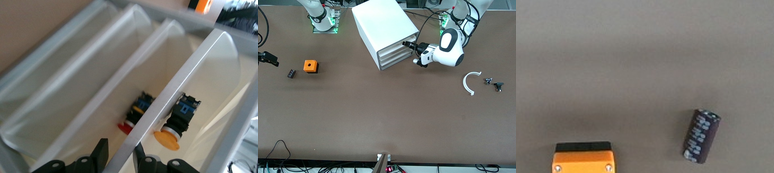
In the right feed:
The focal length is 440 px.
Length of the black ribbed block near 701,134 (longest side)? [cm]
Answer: about 6.7 cm
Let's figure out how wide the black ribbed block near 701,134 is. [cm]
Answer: about 3.2 cm
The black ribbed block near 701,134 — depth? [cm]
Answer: about 53.4 cm
